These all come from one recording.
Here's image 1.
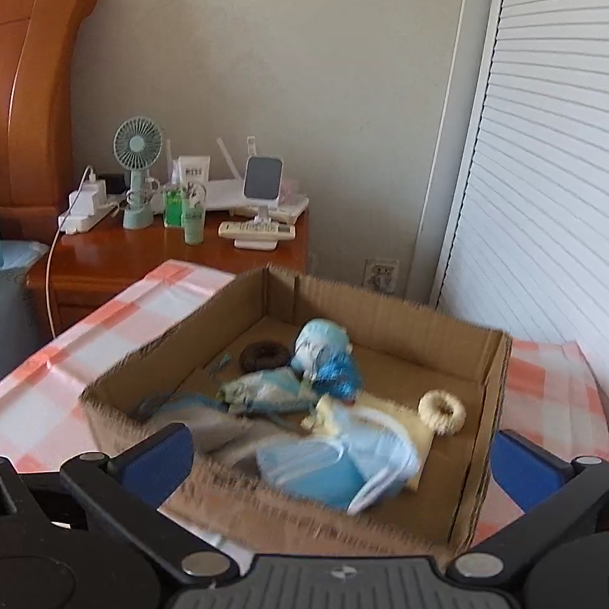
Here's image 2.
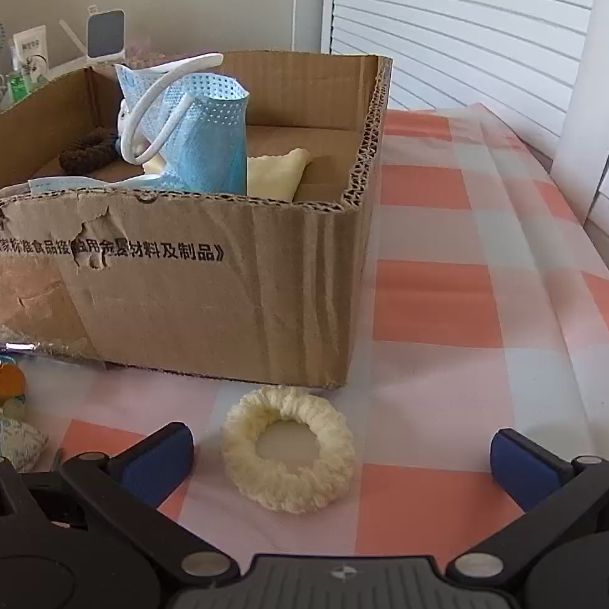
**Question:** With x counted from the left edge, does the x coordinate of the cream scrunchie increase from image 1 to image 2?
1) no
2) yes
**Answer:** 1

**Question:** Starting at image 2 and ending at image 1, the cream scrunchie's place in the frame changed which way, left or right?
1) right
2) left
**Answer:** 1

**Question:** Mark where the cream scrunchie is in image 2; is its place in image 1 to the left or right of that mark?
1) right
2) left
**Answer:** 1

